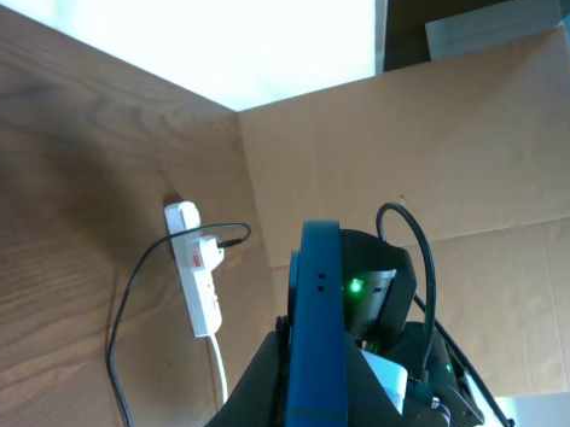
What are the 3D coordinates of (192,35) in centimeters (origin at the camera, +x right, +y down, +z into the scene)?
(-12.2, -23.8, 53.2)

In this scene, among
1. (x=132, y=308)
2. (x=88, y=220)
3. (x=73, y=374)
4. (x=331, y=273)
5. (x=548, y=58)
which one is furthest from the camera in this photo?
(x=548, y=58)

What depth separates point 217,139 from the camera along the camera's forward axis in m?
0.851

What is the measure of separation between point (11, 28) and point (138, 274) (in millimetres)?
288

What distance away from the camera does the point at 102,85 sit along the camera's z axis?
50.7cm

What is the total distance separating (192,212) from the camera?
0.609 metres

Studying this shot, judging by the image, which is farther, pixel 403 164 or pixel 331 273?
pixel 403 164

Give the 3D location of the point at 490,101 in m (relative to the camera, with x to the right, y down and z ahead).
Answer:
(0.451, -0.245, 0.825)

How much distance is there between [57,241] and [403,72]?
77.0 centimetres

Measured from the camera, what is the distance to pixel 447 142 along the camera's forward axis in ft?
2.826

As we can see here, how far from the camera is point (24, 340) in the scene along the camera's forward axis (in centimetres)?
34.0

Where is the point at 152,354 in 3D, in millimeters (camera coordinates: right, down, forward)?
(-164, 175, 499)

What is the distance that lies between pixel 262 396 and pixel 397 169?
2.914 feet

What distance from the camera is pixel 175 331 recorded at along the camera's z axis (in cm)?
56.0

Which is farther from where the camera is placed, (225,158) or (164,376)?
(225,158)

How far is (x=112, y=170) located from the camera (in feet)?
1.622

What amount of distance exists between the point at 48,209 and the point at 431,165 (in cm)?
75.0

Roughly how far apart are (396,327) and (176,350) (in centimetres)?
37.6

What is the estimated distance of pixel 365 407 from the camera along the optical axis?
0.060 meters

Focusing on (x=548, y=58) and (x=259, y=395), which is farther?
(x=548, y=58)

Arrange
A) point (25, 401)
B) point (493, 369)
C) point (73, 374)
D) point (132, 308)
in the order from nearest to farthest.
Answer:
point (25, 401) → point (73, 374) → point (132, 308) → point (493, 369)

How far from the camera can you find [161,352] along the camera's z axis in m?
0.516

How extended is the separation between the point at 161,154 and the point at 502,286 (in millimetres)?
770
